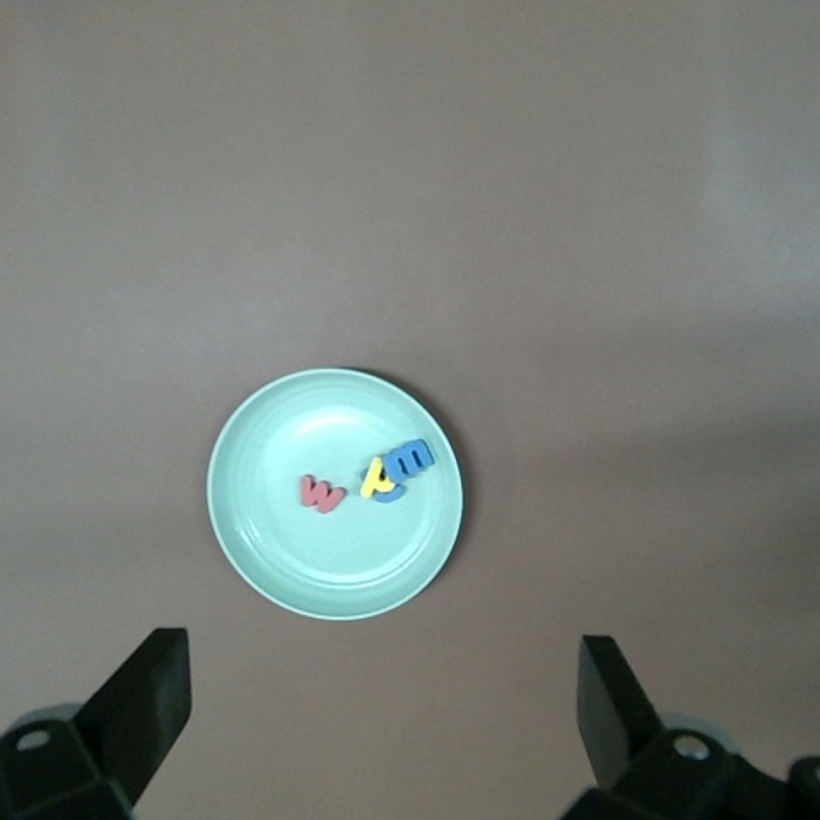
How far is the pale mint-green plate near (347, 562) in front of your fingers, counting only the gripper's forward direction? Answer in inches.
about 14.4 inches
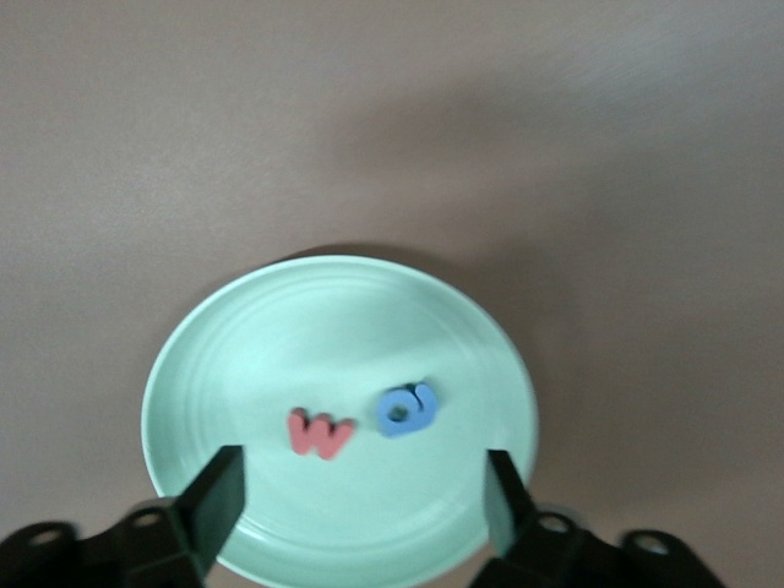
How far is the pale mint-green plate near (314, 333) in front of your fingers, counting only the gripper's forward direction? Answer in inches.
about 3.4 inches
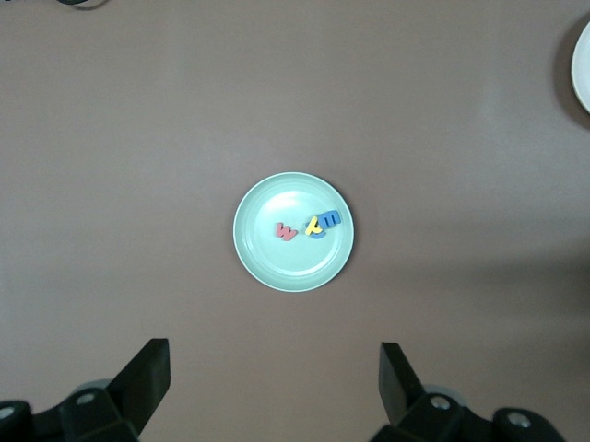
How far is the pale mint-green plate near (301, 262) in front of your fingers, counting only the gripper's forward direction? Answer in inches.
about 17.5 inches
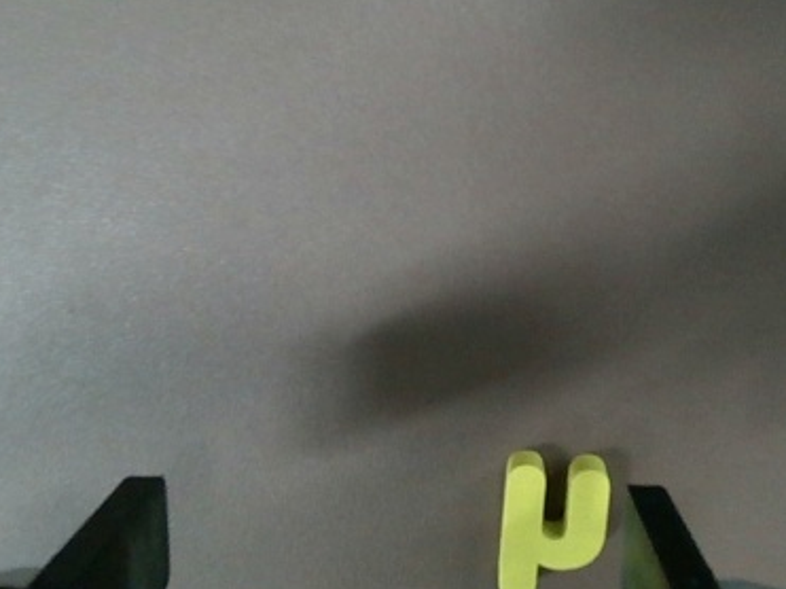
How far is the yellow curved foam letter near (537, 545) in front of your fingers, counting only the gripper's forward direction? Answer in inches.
about 0.7 inches
